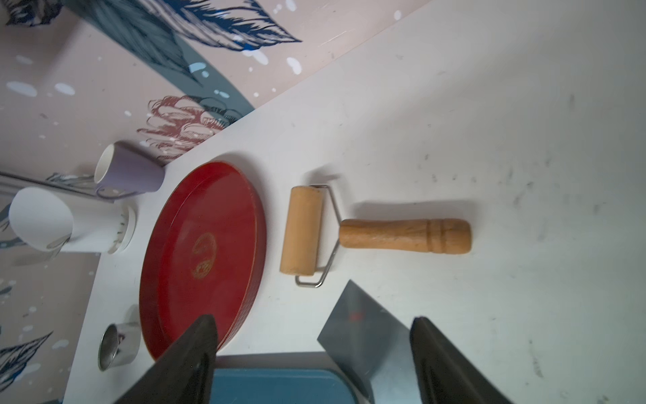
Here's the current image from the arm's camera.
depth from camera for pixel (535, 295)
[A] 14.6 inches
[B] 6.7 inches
[B] 6.7 inches
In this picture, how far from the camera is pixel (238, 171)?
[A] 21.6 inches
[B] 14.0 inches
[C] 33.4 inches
[B] 14.0 inches
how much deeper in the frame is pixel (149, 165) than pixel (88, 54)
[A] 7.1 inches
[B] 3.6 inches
[A] 7.1 inches
